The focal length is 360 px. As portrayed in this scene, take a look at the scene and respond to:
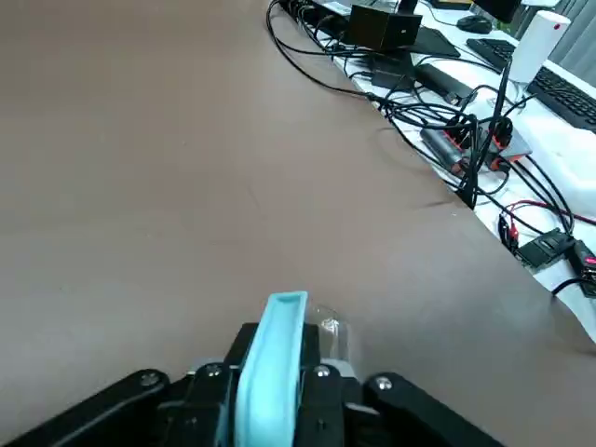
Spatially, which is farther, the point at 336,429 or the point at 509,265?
the point at 509,265

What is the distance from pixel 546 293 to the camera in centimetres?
42.7

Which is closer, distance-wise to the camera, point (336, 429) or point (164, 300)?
point (336, 429)

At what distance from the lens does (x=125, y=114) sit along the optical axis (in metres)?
0.524

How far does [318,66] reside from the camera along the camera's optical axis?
74.1 cm

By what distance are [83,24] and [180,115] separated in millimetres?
353

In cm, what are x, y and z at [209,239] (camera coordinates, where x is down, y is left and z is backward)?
(1.2, 9.9, -39.7)

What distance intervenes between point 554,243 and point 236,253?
1.376ft

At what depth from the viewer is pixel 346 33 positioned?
32.51 inches

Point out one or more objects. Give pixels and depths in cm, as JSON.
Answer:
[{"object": "light blue cap", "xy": [271, 373], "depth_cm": 11.2}]

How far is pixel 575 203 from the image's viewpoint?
0.564 meters

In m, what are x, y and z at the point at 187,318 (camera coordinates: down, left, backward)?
(0.083, 0.103, -0.332)

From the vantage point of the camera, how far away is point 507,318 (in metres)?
0.395

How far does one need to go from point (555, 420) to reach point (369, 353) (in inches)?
7.00

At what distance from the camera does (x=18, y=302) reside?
31.5 cm

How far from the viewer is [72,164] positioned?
17.24 inches

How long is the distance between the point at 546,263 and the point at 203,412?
51.1cm

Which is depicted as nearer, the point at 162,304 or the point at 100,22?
the point at 162,304
